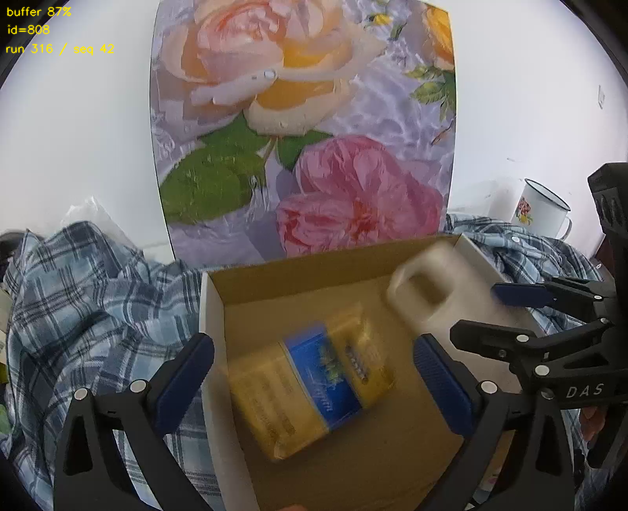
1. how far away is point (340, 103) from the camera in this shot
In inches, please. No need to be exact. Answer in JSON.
{"value_in": 7}
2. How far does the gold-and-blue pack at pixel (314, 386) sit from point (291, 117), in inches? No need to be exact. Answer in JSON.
{"value_in": 8}
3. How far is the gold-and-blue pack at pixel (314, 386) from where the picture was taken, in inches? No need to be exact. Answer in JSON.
{"value_in": 5}
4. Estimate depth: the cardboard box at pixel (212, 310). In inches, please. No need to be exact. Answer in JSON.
{"value_in": 6}
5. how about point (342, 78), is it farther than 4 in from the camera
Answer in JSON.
{"value": true}
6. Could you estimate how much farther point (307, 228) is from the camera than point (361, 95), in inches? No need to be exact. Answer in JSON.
{"value_in": 2}
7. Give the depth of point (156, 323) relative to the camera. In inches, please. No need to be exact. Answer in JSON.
{"value_in": 6}
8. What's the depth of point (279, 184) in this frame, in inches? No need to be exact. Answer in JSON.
{"value_in": 8}
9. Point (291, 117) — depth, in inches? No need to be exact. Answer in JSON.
{"value_in": 7}
